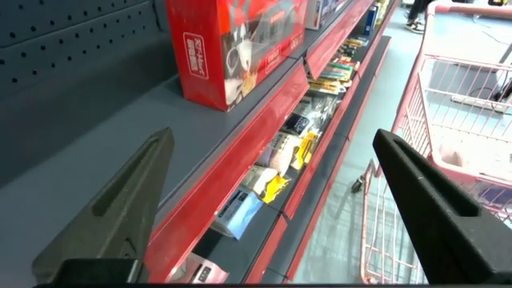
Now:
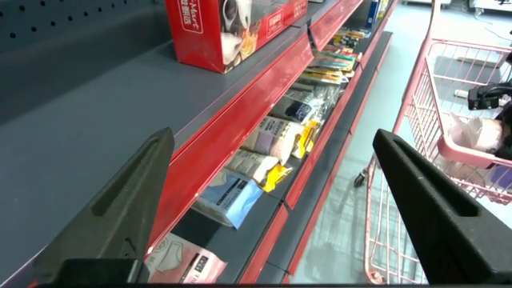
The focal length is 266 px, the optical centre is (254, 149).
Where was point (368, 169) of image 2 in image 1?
[365, 175]
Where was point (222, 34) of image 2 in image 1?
[226, 80]
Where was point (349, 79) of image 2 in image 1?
[346, 89]
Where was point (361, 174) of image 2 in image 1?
[358, 179]
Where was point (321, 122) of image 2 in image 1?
[318, 134]
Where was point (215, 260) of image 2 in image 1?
[217, 270]
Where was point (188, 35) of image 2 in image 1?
[194, 79]
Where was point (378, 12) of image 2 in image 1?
[375, 20]
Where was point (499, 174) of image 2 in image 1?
[485, 188]
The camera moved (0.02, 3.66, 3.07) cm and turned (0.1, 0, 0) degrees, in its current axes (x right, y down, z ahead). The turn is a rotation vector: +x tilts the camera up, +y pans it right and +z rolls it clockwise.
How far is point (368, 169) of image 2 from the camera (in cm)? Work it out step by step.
Same point in image 1: (365, 175)
Lens distortion: small
Corrected for the turn = (365, 175) rotated by (-0.1, 0, 0) degrees = (365, 175)
Disparity in y = 175 - 169 = 6 px, too small to triangulate
Depth by eye ≈ 127.9 cm
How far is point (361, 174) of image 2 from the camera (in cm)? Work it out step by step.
Same point in image 1: (358, 179)
Lens distortion: small
Corrected for the turn = (358, 179) rotated by (-0.1, 0, 0) degrees = (358, 179)
Disparity in y = 179 - 174 = 5 px, too small to triangulate
Depth by eye ≈ 133.1 cm
